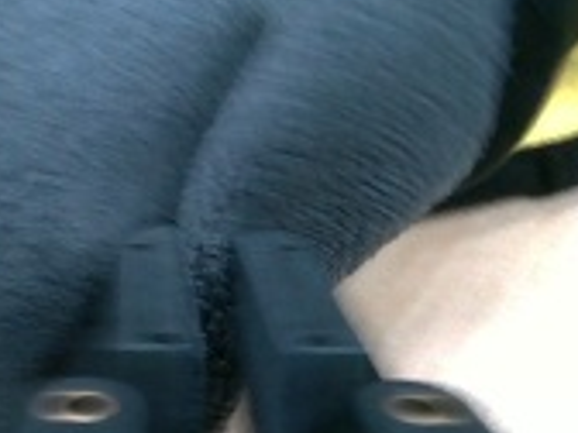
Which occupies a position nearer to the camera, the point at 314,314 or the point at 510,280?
the point at 314,314

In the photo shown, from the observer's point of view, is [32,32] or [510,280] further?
[510,280]

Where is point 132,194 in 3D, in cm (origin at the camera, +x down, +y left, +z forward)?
(-0.3, 2.3, 10.6)

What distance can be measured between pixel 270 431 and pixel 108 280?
0.034 meters

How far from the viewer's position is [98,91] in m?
0.105

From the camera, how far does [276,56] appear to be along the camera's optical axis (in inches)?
4.56

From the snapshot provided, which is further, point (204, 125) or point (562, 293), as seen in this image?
point (562, 293)

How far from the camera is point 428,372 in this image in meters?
0.133

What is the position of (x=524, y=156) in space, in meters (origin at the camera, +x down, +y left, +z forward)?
(-0.012, -0.047, 0.167)

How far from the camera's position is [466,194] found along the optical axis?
159 millimetres

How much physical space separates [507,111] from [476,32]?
0.020 m

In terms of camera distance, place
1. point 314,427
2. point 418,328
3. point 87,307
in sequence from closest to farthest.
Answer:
point 314,427 < point 87,307 < point 418,328

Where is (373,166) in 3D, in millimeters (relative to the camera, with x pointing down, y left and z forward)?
(-7, -12, 116)

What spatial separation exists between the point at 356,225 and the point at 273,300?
36mm

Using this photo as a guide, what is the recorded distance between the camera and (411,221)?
13.2 cm

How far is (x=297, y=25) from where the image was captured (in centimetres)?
11.7

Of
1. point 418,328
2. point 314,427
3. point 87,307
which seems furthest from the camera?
point 418,328

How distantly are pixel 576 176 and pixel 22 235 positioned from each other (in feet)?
0.385

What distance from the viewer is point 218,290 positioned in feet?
0.336

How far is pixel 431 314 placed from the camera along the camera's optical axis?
0.141m

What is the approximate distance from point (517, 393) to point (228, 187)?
0.063 metres

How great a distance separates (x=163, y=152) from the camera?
0.110 meters

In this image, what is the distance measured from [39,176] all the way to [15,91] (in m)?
0.013
